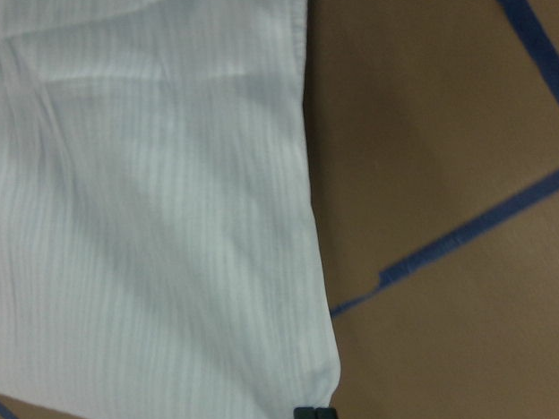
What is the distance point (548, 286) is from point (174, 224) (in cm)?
19.7

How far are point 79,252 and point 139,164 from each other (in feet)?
0.22

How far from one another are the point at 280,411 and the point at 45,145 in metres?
0.18

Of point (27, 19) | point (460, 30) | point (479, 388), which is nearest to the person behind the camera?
point (460, 30)

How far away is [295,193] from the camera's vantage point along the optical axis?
207mm

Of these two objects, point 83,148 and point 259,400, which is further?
point 83,148

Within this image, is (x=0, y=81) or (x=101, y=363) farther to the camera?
(x=101, y=363)

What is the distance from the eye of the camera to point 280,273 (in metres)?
0.21

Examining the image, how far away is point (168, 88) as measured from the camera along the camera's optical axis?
210 millimetres

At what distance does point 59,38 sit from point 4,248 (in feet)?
0.42

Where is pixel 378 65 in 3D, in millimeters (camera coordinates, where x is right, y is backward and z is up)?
(47, -195, 68)

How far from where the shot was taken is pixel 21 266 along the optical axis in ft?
0.82

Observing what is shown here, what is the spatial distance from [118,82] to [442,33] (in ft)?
0.52

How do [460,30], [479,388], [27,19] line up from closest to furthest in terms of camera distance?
[460,30]
[27,19]
[479,388]

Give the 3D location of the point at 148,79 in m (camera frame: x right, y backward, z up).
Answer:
(-0.066, -0.209, 0.066)

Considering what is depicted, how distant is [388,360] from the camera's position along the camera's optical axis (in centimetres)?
24.0

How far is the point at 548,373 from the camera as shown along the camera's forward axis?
0.748 ft

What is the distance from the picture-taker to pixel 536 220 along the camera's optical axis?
0.21 metres

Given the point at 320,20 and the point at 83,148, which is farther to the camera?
the point at 83,148

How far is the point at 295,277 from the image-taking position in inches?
8.05

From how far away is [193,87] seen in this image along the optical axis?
0.21m

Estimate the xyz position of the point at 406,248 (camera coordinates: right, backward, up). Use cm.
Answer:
(6.7, -21.9, -2.1)

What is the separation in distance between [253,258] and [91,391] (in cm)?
14.2
